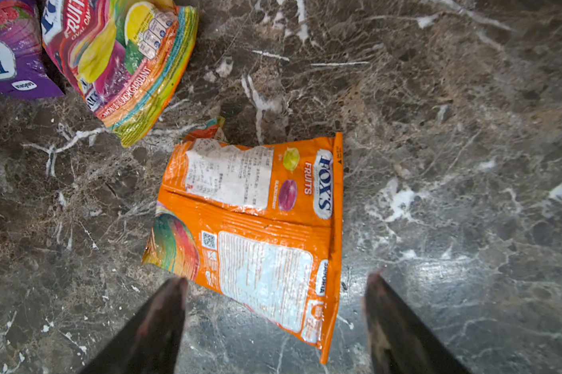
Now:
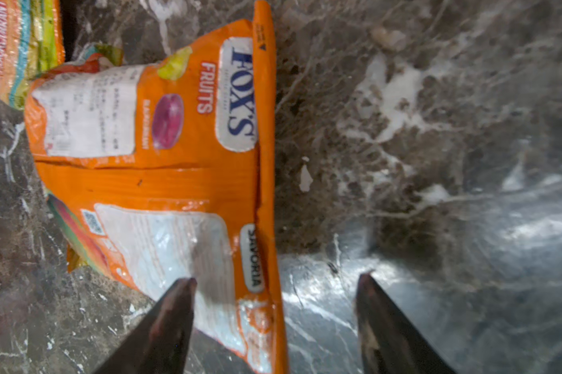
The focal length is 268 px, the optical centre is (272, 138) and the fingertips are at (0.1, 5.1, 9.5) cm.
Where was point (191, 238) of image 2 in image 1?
[288, 262]
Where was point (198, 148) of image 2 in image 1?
[303, 214]
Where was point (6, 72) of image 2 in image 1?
[122, 108]
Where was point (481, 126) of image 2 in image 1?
[437, 226]
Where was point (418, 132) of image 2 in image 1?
[407, 221]
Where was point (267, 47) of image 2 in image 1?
[341, 161]
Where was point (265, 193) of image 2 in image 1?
[337, 245]
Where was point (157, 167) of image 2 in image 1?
[279, 220]
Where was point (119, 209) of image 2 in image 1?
[242, 237]
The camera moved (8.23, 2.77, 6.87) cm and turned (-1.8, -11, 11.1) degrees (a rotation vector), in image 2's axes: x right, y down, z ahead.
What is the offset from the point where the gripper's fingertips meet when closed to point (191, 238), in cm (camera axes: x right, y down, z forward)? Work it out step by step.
Same point in image 1: (288, 262)
Lens distortion: small
Corrected for the turn = (288, 262) rotated by (1.8, 11, -11.1) degrees = (364, 246)
Shift in x = 364 - 191 = 173 px
Pixels from centre = 364 - 272 = 92 px
Depth = (focal length * move right - pixels from centre * move ahead) / shift = (268 * 8.23 - 92 * 6.87) / 173 = (2205.64 - 632.04) / 173 = 1573.6 / 173 = 9.1 cm
Right of the camera: about -2.8 cm
Down from the camera: about 3.2 cm
From the fingertips = (right, down, depth) - fingertips = (-2.8, 3.2, 9.1) - (0.1, 5.1, 9.5) = (-2.9, -1.9, -0.4) cm
Is that point where the fingertips would close? no
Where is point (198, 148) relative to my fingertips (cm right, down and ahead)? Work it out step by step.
Same point in image 1: (303, 214)
Lens distortion: small
Corrected for the turn = (303, 214) rotated by (1.8, 11, -11.1) degrees = (370, 196)
Shift in x = 370 - 198 = 172 px
Pixels from centre = 370 - 272 = 98 px
Depth = (focal length * move right - pixels from centre * move ahead) / shift = (268 * 8.23 - 98 * 6.87) / 172 = (2205.64 - 673.26) / 172 = 1532.38 / 172 = 8.9 cm
Right of the camera = (x - centre x) * depth / focal length = (198 - 272) * 8.9 / 268 = -2.5 cm
Down from the camera = (y - centre y) * depth / focal length = (148 - 138) * 8.9 / 268 = 0.3 cm
From the fingertips = (right, down, depth) - fingertips = (-2.5, 0.3, 8.9) - (0.1, 5.1, 9.5) = (-2.6, -4.8, -0.6) cm
Is that point where the fingertips would close? no
